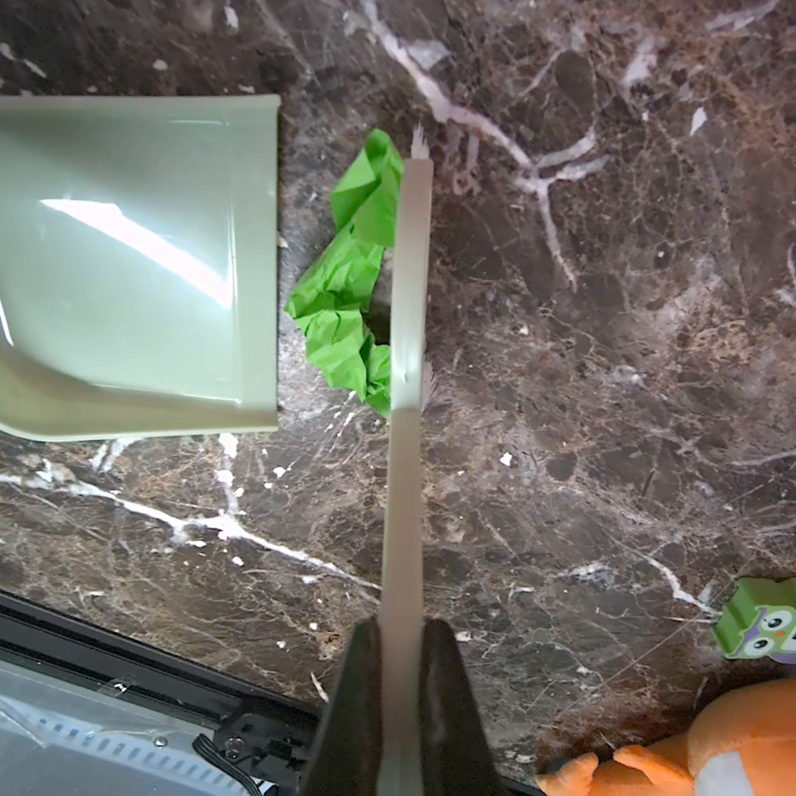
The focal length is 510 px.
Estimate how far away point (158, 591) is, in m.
0.294
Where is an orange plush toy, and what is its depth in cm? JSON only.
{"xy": [785, 737], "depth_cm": 29.7}
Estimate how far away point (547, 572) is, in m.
0.299
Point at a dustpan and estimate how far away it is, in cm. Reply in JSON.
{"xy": [80, 218], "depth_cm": 19.2}
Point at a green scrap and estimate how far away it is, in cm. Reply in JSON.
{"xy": [327, 306], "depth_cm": 20.8}
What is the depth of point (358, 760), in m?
0.061
